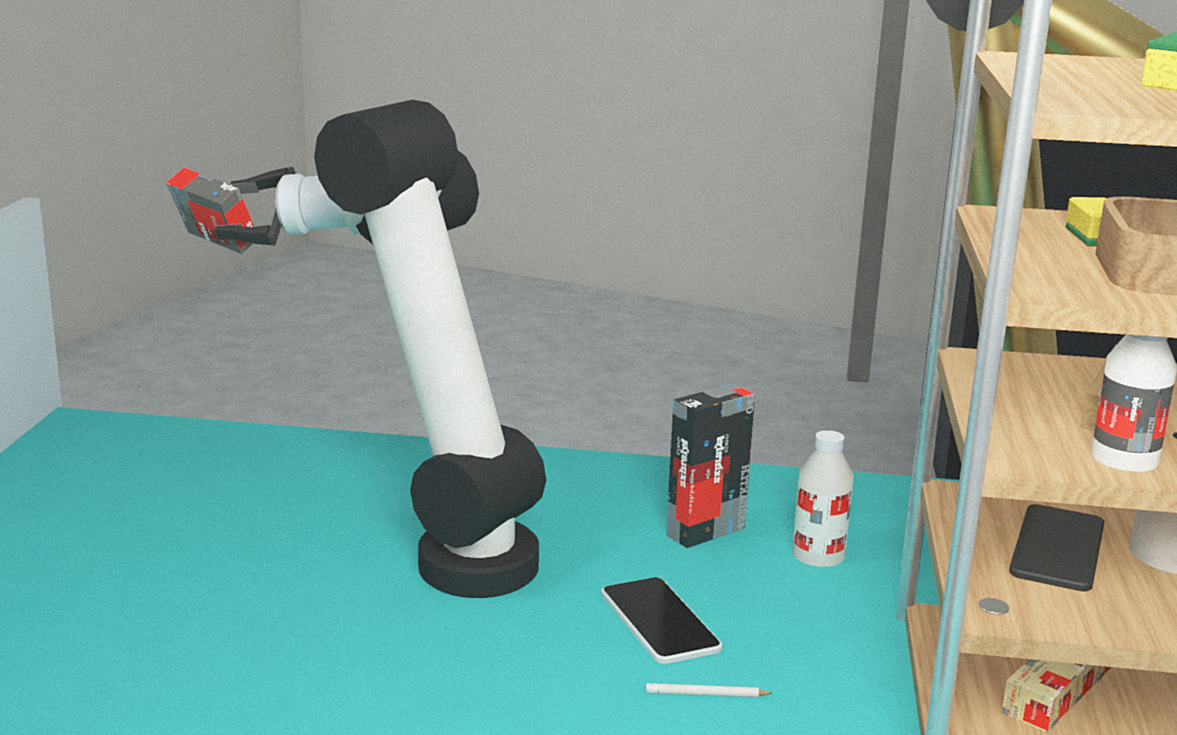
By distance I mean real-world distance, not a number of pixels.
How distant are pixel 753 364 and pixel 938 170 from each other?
749 mm

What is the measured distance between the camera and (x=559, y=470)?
1786 millimetres

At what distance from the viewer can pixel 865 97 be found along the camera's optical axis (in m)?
4.028

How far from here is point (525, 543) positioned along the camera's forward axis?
1532 millimetres

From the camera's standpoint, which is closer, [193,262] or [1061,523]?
[1061,523]

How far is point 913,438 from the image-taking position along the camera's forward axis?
11.544 ft

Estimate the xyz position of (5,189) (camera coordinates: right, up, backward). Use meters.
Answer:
(-1.479, 0.452, -3.666)

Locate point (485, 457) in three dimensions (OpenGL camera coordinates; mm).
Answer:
(-105, -92, -1472)

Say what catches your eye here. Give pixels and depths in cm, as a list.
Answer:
- box (209,207): 157.2 cm
- phone (661,620): 144.5 cm

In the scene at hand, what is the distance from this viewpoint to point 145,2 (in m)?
4.018

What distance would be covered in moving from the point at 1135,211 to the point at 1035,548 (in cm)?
30.7

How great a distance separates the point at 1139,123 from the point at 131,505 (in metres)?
1.172

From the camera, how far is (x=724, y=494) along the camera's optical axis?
5.296ft

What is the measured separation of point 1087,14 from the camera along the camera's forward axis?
1352 mm

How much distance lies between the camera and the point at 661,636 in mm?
1417

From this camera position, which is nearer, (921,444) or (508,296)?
(921,444)

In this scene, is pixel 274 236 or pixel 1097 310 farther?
pixel 274 236

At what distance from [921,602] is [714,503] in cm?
24.8
